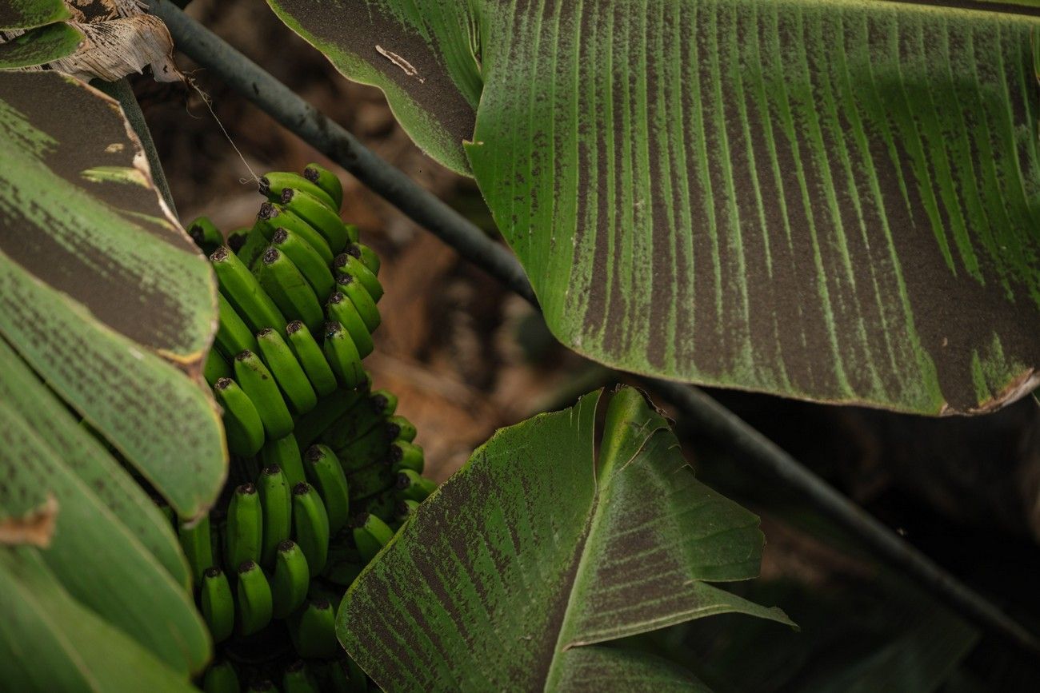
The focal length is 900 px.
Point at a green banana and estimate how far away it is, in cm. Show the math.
Pixel: (274, 511)
Edge pixels: (273, 564), (290, 436)
Span in pixels = √((290 - 273)² + (564 - 436)²) = 129 px
Actual span ≈ 12.5 cm
Distance from the camera = focal length × actual span / span in pixels = 900 × 12.5 / 129 = 87.2 cm
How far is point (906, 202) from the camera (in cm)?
79.9
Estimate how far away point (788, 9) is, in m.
0.857
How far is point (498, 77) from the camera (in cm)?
84.0
